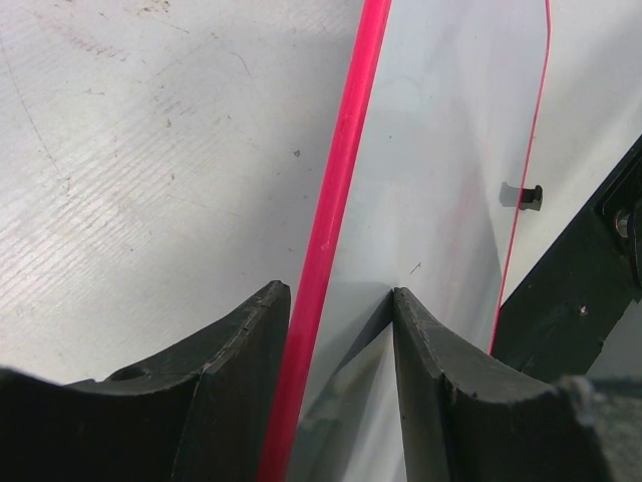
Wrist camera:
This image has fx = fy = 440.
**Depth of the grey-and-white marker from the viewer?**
not found

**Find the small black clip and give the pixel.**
(529, 197)

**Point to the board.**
(441, 151)

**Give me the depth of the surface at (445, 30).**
16.1cm

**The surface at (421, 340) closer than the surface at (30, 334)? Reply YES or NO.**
YES

